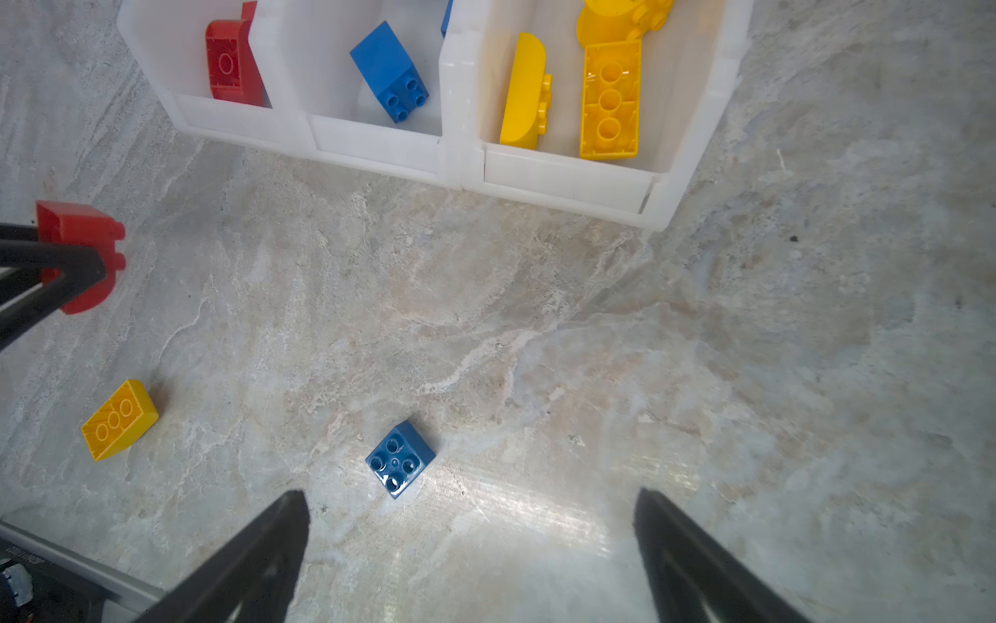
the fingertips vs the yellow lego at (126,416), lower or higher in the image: lower
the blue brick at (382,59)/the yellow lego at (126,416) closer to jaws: blue brick
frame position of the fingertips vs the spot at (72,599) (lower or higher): higher
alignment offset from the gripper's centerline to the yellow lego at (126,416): 11.0 inches left, 4.4 inches down
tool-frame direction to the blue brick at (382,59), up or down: up
